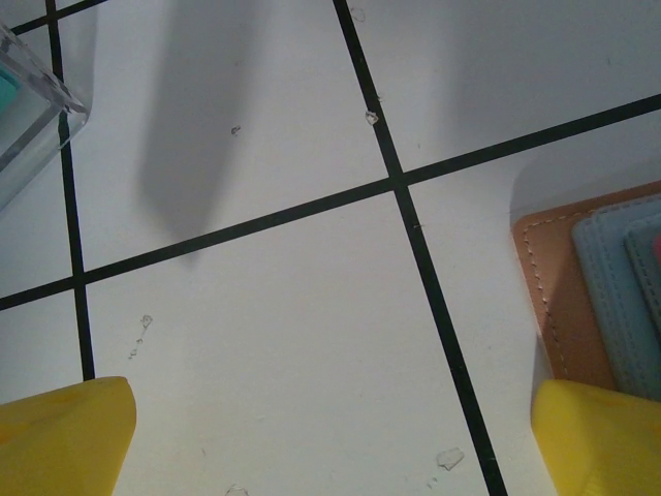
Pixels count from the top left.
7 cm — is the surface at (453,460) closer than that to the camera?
no
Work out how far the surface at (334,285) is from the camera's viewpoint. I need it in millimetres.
109 mm
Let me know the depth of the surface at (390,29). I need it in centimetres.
12.2 cm
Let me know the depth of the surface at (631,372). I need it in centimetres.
8.6 cm
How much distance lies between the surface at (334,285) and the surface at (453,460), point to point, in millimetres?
51 mm
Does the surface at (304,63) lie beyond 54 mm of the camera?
yes
